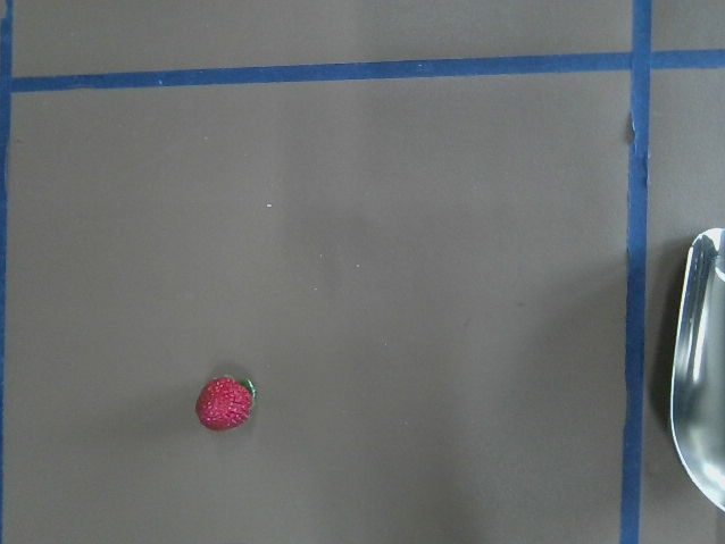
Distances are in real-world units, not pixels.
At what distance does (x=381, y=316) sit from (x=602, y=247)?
0.132 meters

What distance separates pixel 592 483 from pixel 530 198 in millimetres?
166

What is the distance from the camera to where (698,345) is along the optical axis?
10.78 inches

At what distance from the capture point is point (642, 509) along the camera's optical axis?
0.294 metres

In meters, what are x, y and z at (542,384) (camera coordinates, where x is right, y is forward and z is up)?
(0.103, 0.302, -0.065)

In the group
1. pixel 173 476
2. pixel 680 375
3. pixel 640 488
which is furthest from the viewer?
pixel 173 476

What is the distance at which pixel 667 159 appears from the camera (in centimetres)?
29.1

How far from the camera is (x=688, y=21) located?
28.9 cm

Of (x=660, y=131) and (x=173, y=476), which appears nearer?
(x=660, y=131)

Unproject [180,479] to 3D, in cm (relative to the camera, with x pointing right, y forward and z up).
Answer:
(-11.6, 33.4, -13.2)

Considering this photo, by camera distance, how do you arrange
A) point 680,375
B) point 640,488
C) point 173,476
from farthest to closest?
point 173,476 → point 640,488 → point 680,375

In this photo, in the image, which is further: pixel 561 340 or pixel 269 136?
pixel 269 136

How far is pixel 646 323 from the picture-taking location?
0.961ft

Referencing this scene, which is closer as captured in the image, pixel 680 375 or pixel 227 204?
pixel 680 375

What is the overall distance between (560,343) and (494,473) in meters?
0.085

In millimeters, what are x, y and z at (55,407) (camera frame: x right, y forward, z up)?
(-202, 346, -89)

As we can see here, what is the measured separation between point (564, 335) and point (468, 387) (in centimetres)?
6.2

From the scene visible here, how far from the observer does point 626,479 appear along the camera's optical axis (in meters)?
0.295

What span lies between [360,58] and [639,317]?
0.722ft

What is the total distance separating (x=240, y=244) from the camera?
0.327 m

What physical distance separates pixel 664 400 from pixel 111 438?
33.6cm

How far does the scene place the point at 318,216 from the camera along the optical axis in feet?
1.049

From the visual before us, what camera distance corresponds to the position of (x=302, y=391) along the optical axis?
1.057ft
